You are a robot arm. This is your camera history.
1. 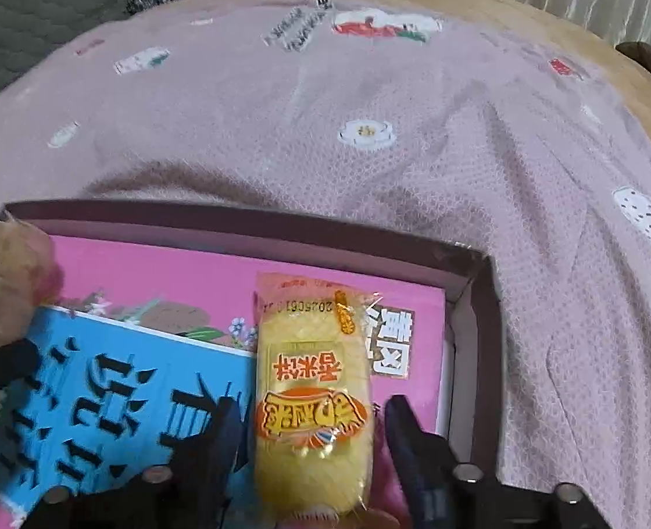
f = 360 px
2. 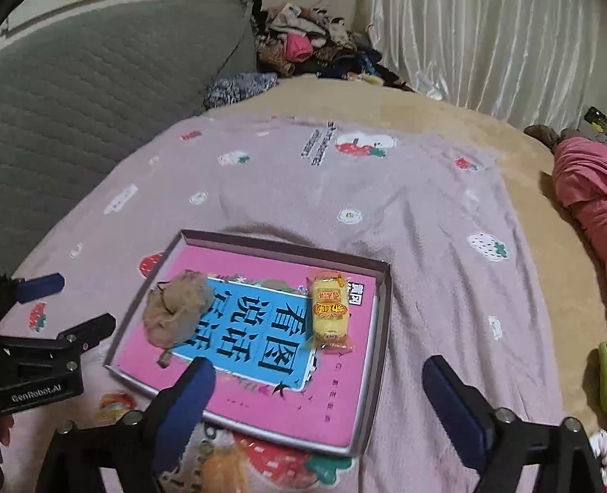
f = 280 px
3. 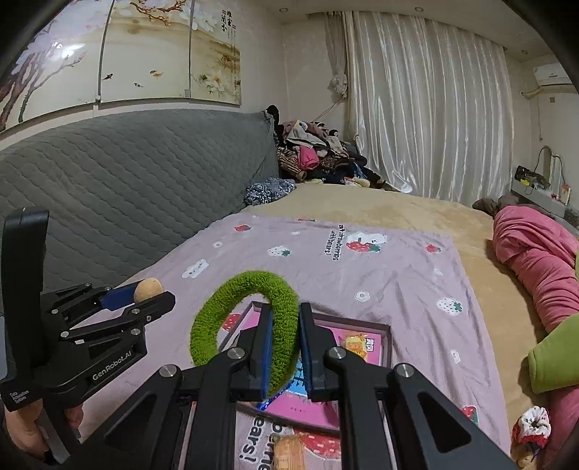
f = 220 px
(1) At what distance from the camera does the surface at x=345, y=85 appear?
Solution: 1916 mm
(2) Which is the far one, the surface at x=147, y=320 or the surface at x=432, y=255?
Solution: the surface at x=432, y=255
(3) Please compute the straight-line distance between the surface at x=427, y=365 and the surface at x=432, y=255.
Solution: 443 mm
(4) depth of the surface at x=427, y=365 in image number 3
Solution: 321 mm
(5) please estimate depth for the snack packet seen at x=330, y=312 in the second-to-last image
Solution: 288 mm
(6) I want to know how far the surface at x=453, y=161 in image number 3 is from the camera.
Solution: 1839 mm
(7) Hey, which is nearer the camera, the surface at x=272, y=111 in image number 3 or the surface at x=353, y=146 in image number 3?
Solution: the surface at x=272, y=111 in image number 3
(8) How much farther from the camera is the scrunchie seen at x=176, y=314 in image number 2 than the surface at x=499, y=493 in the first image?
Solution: 223 mm
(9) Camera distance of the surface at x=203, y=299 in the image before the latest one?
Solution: 299 mm
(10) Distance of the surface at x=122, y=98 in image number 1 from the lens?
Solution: 279 mm
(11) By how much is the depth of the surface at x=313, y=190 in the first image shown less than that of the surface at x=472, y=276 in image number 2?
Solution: 145 mm
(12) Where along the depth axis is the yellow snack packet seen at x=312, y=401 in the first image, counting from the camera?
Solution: 112 mm
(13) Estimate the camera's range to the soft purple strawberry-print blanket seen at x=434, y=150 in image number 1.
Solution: 213 mm
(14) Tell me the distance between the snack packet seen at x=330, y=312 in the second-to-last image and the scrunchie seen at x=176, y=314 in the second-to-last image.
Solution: 177 mm
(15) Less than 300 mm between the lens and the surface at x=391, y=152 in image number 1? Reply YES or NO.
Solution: YES
